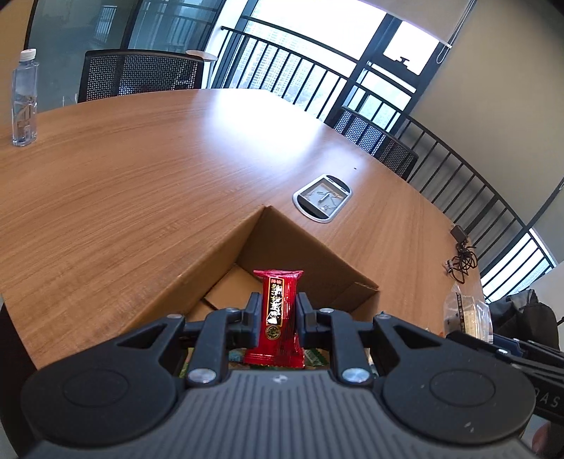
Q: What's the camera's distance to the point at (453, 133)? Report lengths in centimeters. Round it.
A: 143 cm
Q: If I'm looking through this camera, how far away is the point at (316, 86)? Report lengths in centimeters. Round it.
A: 174 cm
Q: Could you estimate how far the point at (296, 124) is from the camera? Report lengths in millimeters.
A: 868 mm
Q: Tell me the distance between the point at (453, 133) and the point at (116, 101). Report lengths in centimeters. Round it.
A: 191 cm
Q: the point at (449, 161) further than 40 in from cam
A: yes
